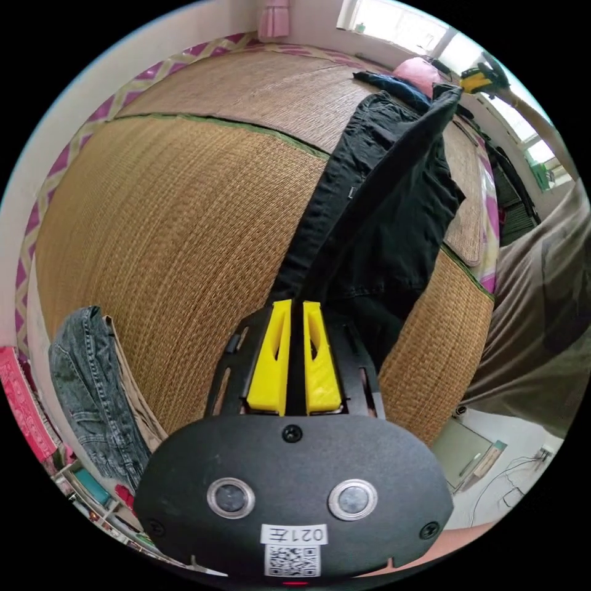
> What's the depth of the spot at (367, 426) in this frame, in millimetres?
approx. 47 mm
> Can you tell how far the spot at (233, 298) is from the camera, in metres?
approx. 0.231 m
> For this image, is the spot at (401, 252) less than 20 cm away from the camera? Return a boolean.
false
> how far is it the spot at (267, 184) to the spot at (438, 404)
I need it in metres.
approx. 0.521 m
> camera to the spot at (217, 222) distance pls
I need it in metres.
approx. 0.233 m
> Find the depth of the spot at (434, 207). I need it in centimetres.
approx. 25.5 cm
